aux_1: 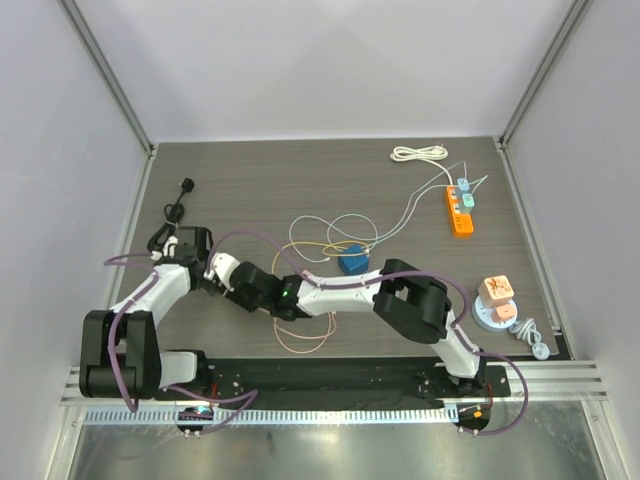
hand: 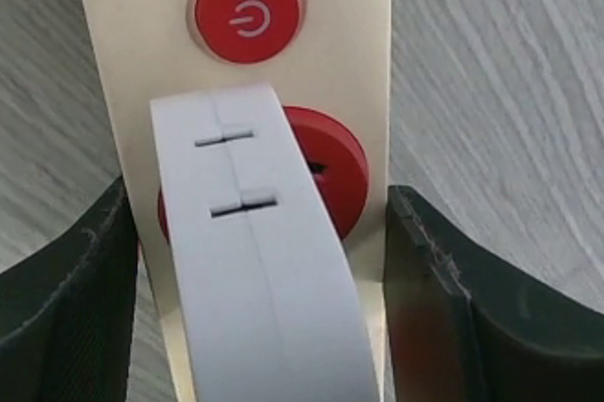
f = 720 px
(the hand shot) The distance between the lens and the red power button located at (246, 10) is 10.4 cm.
